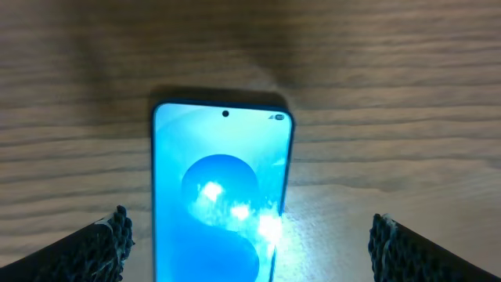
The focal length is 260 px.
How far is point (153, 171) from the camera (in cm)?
13.8
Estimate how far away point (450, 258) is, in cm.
6.4
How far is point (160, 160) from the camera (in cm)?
13.5
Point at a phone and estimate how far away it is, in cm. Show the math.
Pixel: (221, 142)
Edge pixels: (153, 191), (285, 191)
Apparent span = 285 - 153 = 132 px
Physical span ≈ 7.4 cm
Distance = focal length * physical span / apparent span = 260 * 7.4 / 132 = 14.6 cm
